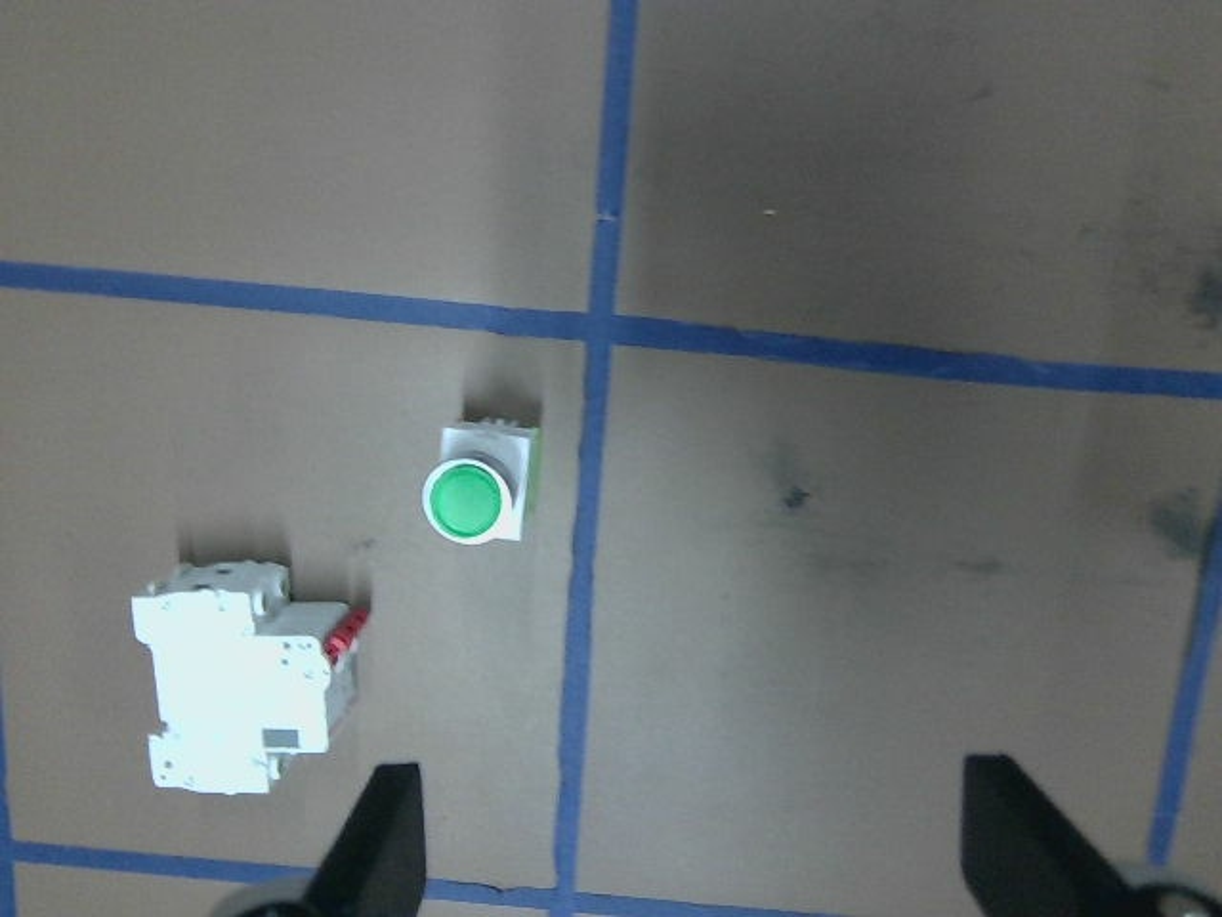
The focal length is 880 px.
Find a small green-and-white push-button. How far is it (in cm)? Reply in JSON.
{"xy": [478, 491], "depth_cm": 27.6}
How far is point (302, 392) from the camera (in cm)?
33.4
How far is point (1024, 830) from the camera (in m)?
0.12
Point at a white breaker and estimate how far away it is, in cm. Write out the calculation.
Pixel: (252, 667)
Endpoints: (246, 561), (261, 792)
Span in the image = sqrt((261 - 246)**2 + (792 - 561)**2) = 231 px
Actual span ~ 8.5 cm
Distance = focal length * actual span / span in the image = 880 * 8.5 / 231 = 32.4 cm
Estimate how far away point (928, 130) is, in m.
0.31
